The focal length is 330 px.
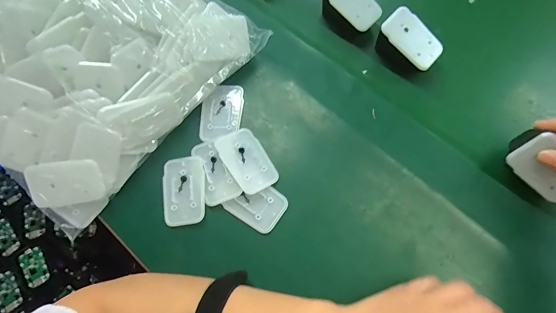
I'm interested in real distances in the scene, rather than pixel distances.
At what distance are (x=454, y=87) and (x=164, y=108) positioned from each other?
636 mm

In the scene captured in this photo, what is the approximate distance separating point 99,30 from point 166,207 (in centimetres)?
17.6

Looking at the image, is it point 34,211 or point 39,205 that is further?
point 34,211

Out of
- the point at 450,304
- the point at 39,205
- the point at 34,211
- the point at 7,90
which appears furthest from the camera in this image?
the point at 34,211

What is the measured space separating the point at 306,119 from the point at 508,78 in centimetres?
53.7

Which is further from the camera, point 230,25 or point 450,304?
point 230,25

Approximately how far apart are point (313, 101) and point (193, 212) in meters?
0.174

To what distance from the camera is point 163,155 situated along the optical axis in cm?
34.8

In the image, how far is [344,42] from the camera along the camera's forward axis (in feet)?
1.311

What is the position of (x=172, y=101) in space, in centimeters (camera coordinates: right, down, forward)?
(-10.6, -5.5, 33.1)

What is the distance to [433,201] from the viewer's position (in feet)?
1.088

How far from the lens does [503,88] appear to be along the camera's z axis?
66.9 centimetres

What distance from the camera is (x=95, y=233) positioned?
0.517m

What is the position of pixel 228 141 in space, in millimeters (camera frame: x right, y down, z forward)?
(-52, -16, 344)

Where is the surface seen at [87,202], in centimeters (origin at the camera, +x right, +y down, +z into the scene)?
(-18.7, 4.5, 32.3)

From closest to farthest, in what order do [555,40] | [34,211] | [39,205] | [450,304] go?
[450,304], [39,205], [34,211], [555,40]

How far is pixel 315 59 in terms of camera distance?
370 millimetres

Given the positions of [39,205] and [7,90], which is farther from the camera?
[39,205]

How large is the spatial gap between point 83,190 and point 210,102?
152 millimetres

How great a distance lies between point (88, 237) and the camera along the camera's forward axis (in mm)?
516

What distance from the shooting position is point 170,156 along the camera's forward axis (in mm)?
350

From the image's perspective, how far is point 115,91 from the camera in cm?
33.6

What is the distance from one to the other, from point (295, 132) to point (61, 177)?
232 millimetres
